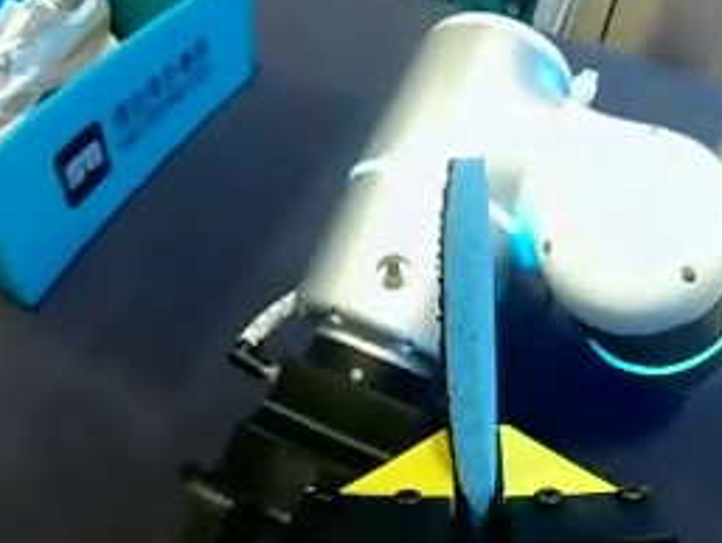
Operator: How far apart, point to point, are the point at (675, 232) and the point at (574, 257)? Measure in centimetres.
Robot: 4.6
Operator: What's the distance to the point at (498, 158) from the camera position? Measure in centimetres.
Robot: 27.8
Operator: Ranking the point at (245, 412) and the point at (563, 218) by distance from the camera, which comes out farther?
Robot: point at (245, 412)
